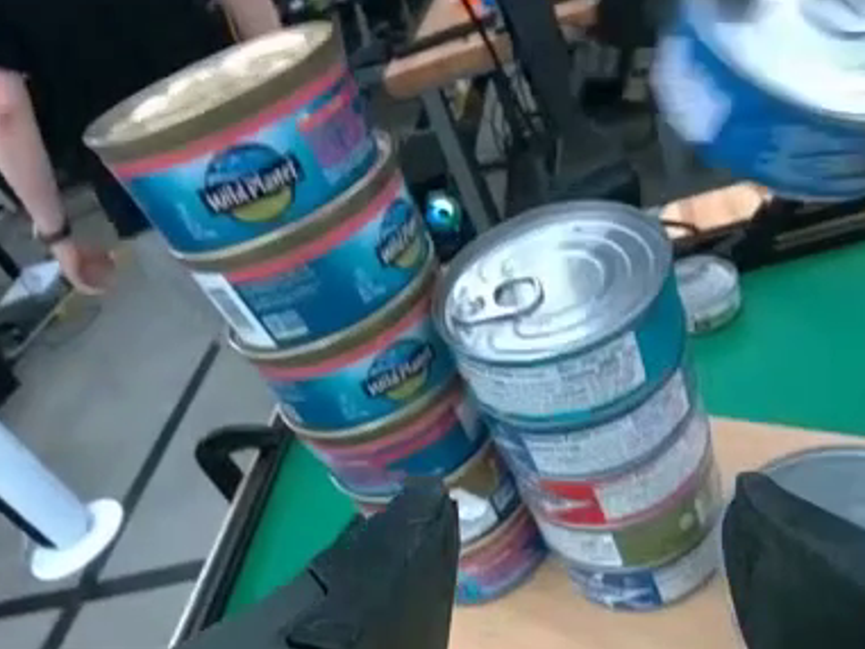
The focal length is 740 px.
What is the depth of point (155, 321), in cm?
334.9
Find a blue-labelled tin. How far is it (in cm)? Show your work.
Pixel: (303, 282)
Edges: (227, 321), (412, 201)
Apparent size = √((412 - 227)² + (321 - 201)²) = 221 px
Real size ≈ 7.7 cm
Distance from the camera = focal length · real size / apparent size = 740 · 7.7 / 221 = 25.8 cm
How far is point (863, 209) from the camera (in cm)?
73.6
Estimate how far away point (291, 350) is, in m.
0.258
